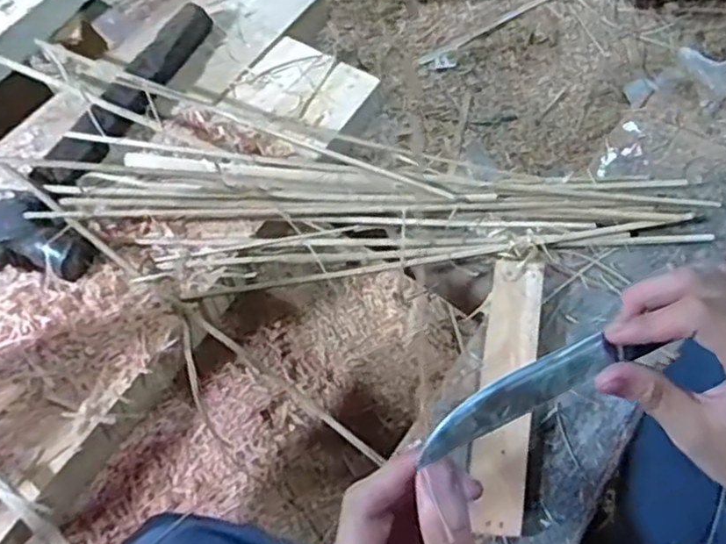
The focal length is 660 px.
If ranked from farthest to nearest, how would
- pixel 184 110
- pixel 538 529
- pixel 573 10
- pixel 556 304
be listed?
pixel 573 10, pixel 184 110, pixel 556 304, pixel 538 529

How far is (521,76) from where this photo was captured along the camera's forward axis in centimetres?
124.6

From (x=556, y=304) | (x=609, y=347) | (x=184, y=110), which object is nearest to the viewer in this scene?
(x=609, y=347)

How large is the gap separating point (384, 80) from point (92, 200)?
0.803 meters

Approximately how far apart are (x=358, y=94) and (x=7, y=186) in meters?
0.283

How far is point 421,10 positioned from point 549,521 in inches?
47.03

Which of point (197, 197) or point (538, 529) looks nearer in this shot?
point (538, 529)

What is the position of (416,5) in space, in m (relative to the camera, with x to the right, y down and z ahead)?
(0.115, -0.558, 1.375)

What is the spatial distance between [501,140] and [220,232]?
0.746m

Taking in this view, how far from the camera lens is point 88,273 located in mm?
550

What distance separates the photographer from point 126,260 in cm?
54.6

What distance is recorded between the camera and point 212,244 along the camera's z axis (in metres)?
0.546

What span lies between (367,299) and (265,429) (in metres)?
0.258

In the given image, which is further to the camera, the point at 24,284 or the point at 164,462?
the point at 164,462

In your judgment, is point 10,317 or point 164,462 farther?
point 164,462

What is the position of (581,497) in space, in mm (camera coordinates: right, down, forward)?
(140, 144, 410)

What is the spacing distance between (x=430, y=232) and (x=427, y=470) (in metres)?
0.257

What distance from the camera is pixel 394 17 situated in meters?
1.362

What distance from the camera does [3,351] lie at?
53.7cm

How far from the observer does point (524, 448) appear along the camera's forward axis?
415 millimetres

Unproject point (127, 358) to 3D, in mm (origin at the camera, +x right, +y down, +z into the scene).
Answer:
(-163, 61, 521)

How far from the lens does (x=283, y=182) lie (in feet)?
1.757

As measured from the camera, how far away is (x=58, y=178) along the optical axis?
1.889 feet
